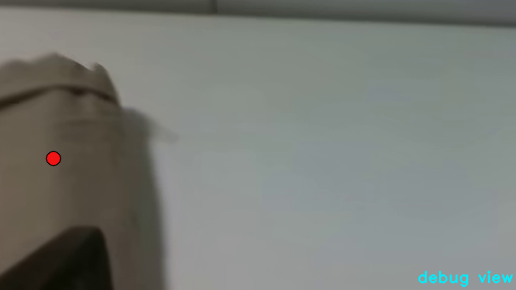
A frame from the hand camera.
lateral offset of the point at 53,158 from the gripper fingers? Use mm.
206 left
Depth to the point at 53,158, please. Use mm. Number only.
478
